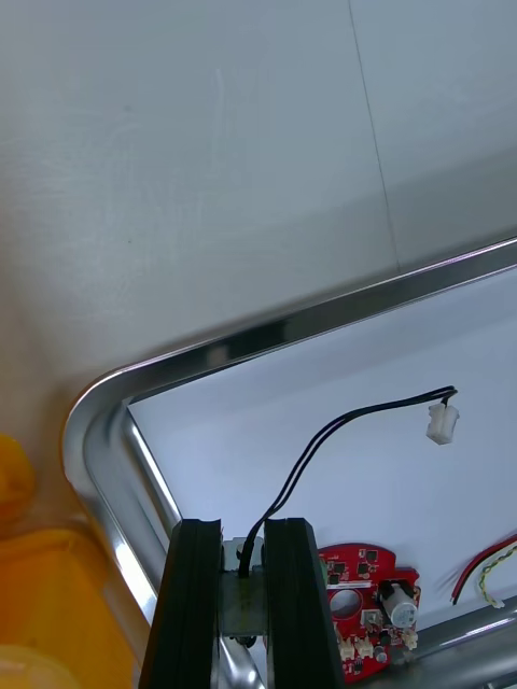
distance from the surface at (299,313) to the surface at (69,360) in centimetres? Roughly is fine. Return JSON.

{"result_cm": 10}

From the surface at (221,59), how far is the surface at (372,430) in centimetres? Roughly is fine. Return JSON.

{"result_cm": 18}

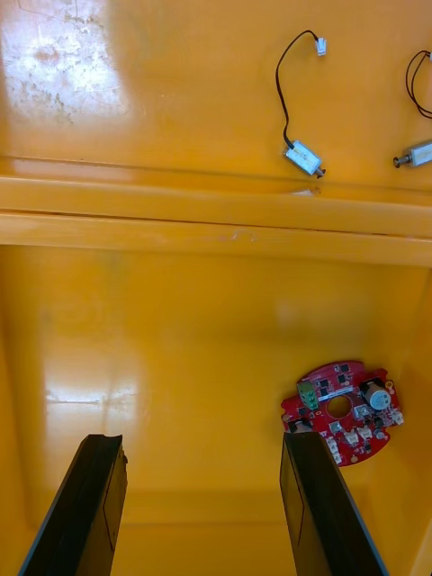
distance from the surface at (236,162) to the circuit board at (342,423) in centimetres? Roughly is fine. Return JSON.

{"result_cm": 21}

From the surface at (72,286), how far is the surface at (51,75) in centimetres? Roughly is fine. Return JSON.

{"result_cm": 13}

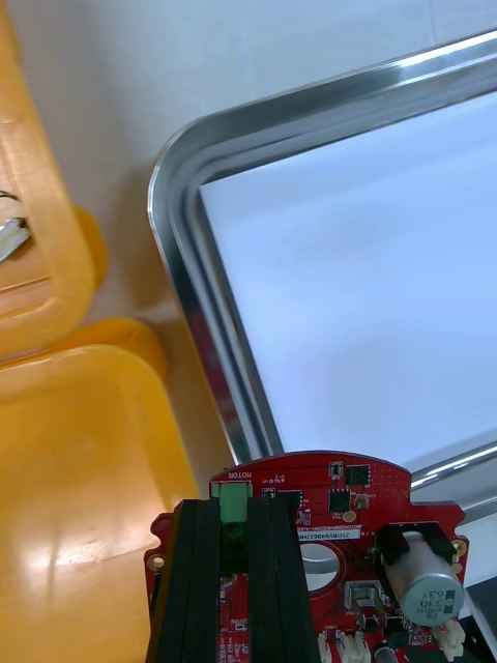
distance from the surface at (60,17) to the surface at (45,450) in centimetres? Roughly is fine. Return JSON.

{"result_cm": 22}

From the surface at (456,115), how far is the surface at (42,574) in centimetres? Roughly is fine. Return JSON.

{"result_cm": 36}

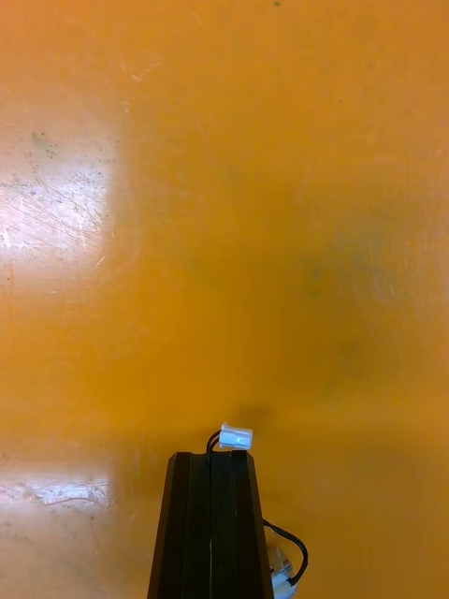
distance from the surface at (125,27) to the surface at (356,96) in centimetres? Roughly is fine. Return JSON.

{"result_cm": 7}

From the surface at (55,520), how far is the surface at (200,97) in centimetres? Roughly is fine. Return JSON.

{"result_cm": 14}

